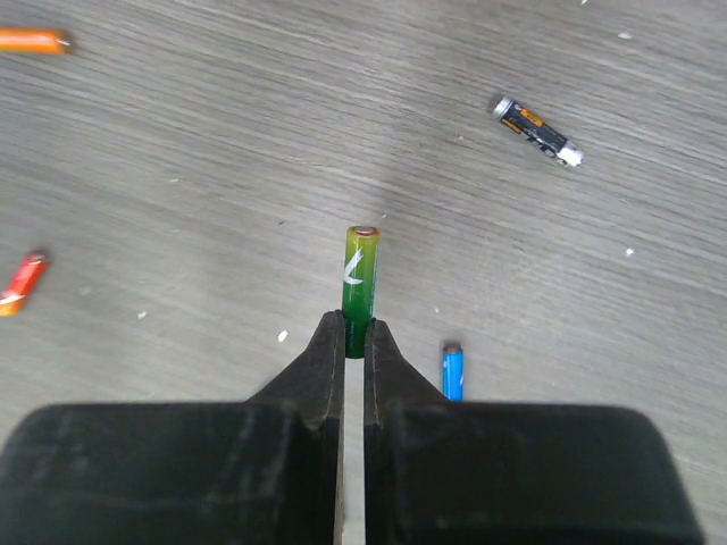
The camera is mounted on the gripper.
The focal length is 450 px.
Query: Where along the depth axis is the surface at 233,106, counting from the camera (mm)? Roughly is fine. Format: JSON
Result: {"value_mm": 207}
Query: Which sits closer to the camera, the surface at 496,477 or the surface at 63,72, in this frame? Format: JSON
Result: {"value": "surface at 496,477"}
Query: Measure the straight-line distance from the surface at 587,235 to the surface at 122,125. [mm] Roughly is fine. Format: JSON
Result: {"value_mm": 227}
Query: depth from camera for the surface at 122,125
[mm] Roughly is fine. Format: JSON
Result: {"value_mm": 216}
